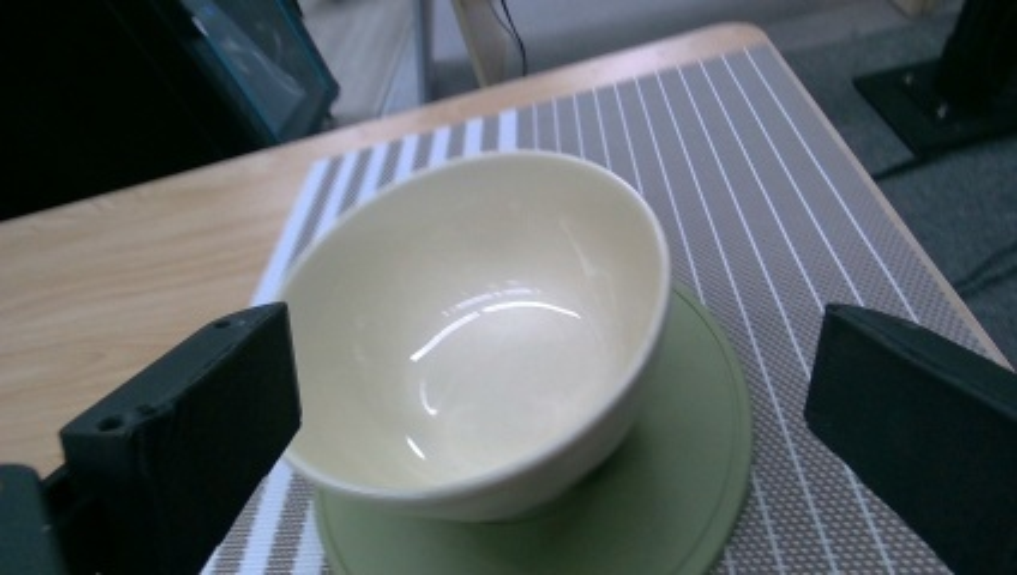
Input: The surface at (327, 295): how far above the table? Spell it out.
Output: Fifty-six millimetres.
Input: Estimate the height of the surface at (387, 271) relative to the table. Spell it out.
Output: Forty-six millimetres.
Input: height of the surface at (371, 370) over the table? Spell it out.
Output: Twenty-seven millimetres.
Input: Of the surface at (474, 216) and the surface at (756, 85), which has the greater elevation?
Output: The surface at (474, 216).
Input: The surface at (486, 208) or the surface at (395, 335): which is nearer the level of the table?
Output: The surface at (395, 335).
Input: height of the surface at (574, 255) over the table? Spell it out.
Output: Thirty-five millimetres.
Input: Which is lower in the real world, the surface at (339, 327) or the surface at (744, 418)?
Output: The surface at (744, 418).
